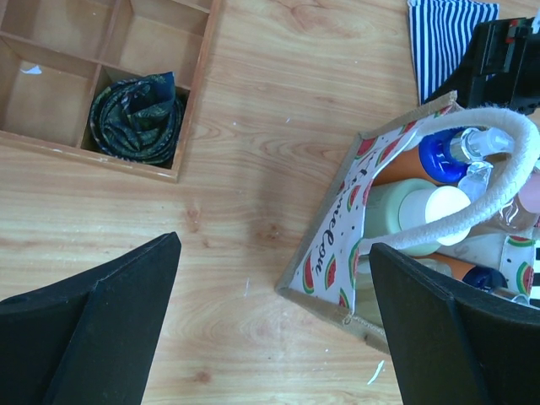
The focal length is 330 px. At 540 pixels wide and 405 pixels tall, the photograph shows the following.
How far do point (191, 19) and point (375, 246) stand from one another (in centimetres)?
32.5

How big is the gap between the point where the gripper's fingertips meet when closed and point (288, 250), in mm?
238

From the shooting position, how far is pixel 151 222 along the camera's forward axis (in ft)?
1.14

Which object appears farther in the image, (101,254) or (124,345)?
(101,254)

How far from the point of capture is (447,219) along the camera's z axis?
0.555ft

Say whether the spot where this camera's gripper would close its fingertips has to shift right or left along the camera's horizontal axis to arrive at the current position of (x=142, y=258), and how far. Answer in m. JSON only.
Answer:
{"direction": "left", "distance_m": 0.044}

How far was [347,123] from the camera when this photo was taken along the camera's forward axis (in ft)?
1.36

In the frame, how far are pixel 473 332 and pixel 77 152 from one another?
1.041ft

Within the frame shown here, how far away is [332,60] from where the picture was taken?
1.364 feet

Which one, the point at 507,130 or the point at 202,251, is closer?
the point at 507,130

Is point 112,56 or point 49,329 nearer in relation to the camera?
point 49,329

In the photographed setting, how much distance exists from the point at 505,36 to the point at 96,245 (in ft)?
1.51

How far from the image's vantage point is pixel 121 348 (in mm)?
97

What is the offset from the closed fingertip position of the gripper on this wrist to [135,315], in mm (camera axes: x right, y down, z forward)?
(-44, 17, -44)

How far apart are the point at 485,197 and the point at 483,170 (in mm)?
149

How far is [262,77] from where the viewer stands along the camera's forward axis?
390mm

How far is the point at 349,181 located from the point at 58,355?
311 mm

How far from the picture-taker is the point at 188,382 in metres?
0.34

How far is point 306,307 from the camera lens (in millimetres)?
303

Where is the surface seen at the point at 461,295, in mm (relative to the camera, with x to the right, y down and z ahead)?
(48, 23, 85)

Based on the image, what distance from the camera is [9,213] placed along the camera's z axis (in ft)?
1.03

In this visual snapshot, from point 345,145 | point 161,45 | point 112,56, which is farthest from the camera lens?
point 345,145

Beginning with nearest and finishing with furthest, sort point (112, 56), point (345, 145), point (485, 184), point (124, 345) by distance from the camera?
point (124, 345) → point (485, 184) → point (112, 56) → point (345, 145)

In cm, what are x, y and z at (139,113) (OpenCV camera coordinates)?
(-11.7, -7.9, 28.2)

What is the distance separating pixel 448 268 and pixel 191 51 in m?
0.34

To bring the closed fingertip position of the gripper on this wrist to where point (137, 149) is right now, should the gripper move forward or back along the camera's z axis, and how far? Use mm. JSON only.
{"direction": "forward", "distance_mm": 144}

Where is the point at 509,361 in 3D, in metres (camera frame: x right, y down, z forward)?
(0.043, 0.029, 0.060)
